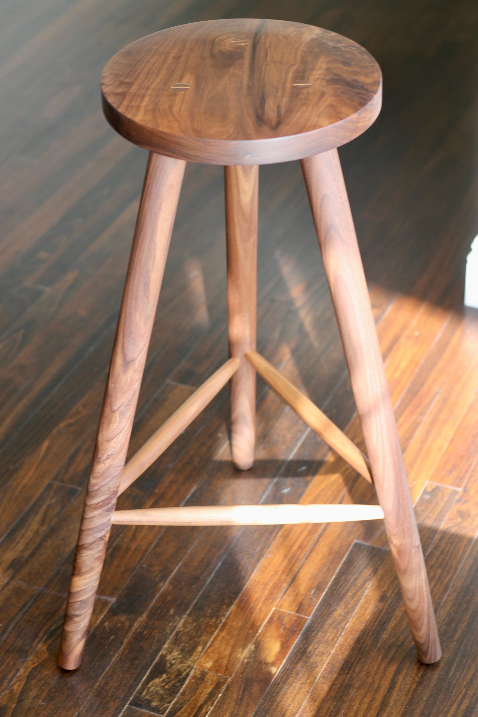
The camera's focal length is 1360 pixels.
The walnut wood seat top lies at roughly 1.6 m from the camera.
Checking the spot at pixel x=47, y=410 against the spot at pixel x=145, y=262, the farther from the camera turns out to be the spot at pixel x=47, y=410.
The picture puts the spot at pixel x=472, y=606 at a depth of 2.0 m.
Seen from the camera, the spot at pixel x=162, y=54 lies at a depth of 1.7 m.
